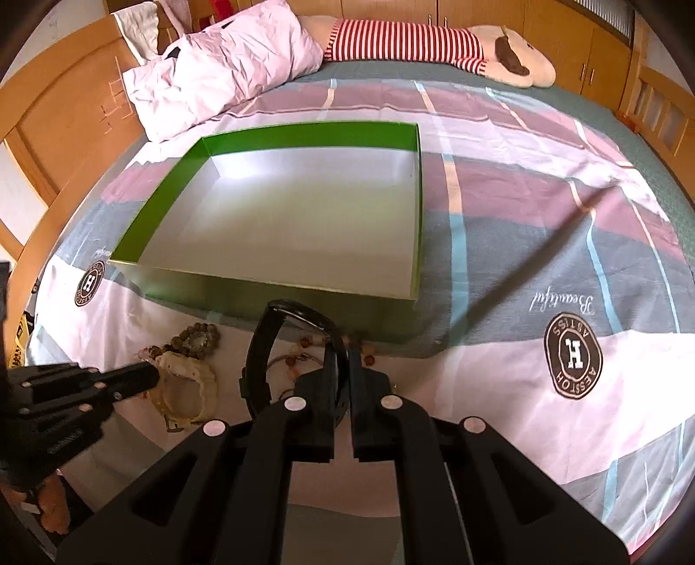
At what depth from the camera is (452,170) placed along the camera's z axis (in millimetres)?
298

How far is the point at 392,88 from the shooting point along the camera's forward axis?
1.539 ft

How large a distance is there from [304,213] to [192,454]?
255mm

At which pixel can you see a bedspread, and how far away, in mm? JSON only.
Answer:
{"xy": [521, 244], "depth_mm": 230}

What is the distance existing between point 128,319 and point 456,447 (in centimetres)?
32.2

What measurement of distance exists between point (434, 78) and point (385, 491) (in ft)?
2.607

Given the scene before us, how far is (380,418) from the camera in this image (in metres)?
0.070

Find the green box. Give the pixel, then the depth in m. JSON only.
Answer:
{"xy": [269, 139], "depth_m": 0.277}

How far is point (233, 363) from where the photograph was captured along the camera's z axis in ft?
0.657

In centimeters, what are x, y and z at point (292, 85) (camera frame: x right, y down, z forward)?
(-12.8, -50.9, 54.4)

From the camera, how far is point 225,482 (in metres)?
0.049

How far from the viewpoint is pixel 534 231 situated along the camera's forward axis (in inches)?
9.28

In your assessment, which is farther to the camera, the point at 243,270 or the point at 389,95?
the point at 389,95

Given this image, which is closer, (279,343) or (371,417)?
(371,417)

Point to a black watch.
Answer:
[277,347]

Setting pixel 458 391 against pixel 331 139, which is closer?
pixel 458 391

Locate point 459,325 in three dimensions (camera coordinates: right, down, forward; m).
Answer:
(0.093, 0.034, 0.197)

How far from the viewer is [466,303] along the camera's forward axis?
8.09 inches

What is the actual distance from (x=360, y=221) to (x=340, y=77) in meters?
0.560

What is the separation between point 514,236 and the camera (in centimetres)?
23.6
